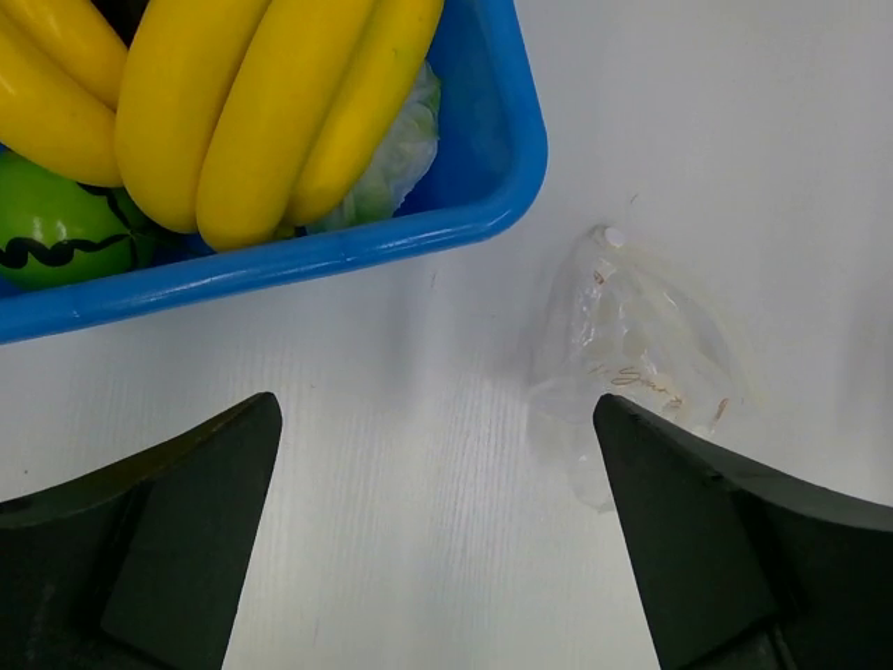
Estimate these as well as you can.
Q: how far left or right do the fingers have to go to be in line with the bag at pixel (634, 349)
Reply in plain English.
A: Seen from the wrist camera, the bag at pixel (634, 349) is offset from the fingertips by 5.2 inches to the right.
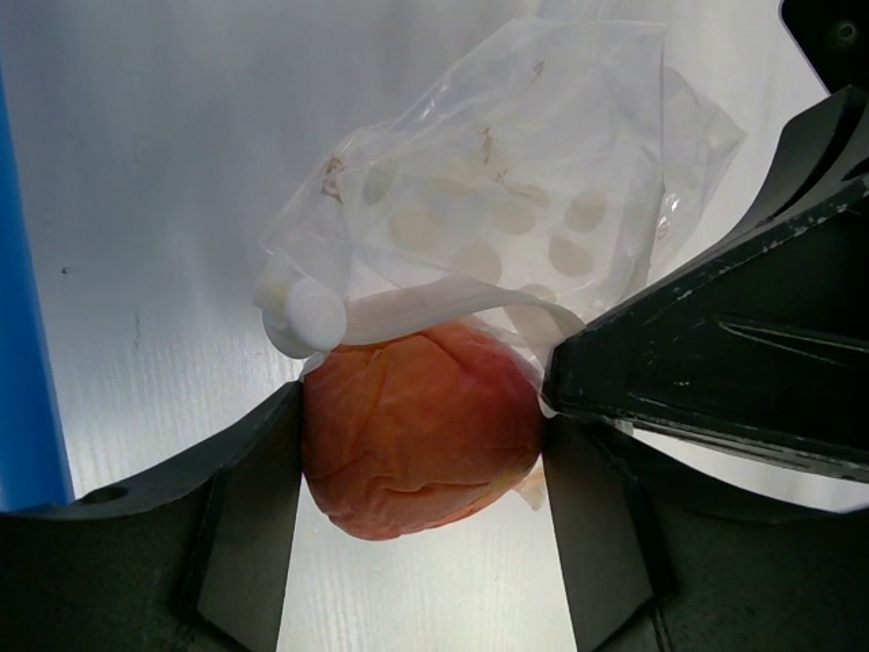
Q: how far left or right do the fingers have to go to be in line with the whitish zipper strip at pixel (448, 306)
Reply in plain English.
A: Seen from the wrist camera, the whitish zipper strip at pixel (448, 306) is offset from the fingertips by 0.2 inches to the right.
